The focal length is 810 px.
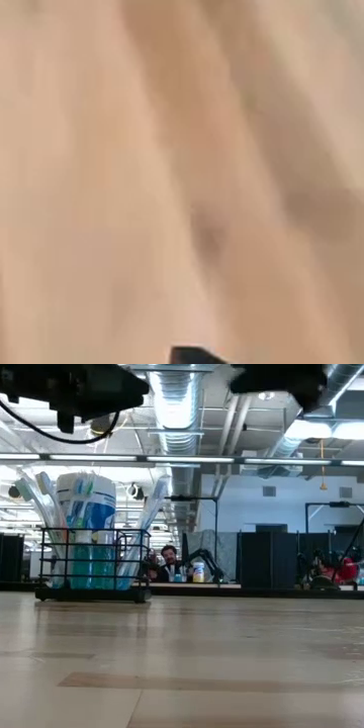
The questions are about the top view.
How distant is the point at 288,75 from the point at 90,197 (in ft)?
0.443

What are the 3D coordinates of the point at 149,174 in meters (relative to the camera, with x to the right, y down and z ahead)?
(-0.017, -0.003, 0.391)

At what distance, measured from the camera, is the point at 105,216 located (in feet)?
1.214

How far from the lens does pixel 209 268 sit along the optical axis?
1.177ft

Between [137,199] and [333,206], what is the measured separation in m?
0.088

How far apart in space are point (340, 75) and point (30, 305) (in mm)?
215

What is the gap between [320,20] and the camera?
1.591ft

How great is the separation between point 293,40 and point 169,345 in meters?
0.210

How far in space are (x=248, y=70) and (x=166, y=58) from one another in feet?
0.142

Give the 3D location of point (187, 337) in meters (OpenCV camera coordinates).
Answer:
(0.001, 0.064, 0.333)

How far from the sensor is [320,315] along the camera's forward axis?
35.0 cm

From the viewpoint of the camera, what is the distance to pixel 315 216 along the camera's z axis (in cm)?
38.7

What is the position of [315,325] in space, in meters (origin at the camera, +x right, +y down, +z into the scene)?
(0.053, 0.059, 0.347)

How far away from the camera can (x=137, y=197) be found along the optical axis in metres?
0.381

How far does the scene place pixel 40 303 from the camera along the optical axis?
333mm

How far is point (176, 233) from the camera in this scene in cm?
36.9

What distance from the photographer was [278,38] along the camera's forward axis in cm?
47.0
